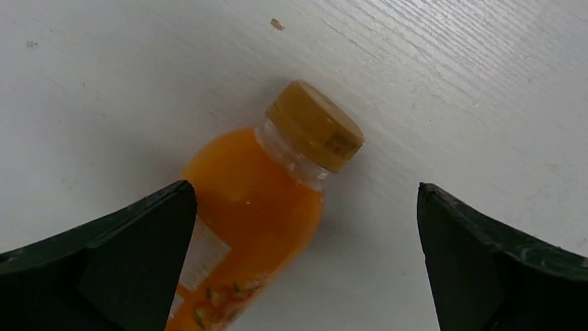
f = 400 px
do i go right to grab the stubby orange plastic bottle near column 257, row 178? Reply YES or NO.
NO
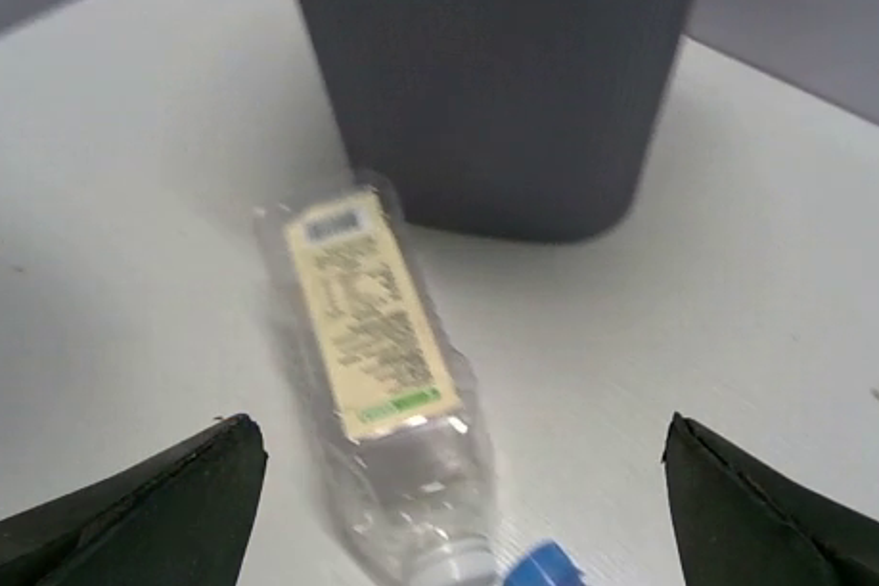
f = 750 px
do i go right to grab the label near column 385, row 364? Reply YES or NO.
NO
